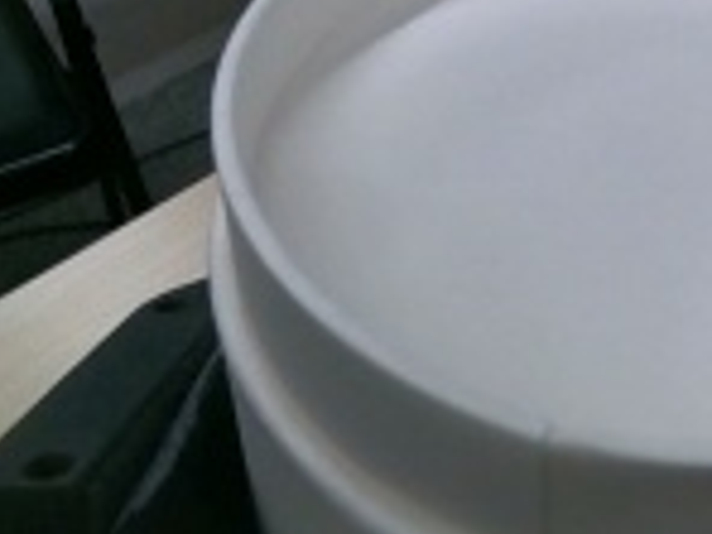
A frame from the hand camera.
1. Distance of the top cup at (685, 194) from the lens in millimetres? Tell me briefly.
75mm, roughly.
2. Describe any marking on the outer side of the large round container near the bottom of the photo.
A thin vertical seam line runs down from the rim of the white container.
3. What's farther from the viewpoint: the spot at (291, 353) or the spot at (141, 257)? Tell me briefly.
the spot at (141, 257)
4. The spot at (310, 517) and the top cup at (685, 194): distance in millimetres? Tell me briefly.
roughly 35mm
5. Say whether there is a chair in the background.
Yes, part of a dark chair is visible at the upper left.
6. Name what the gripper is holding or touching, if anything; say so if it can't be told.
Can't tell; no clear grip is visible
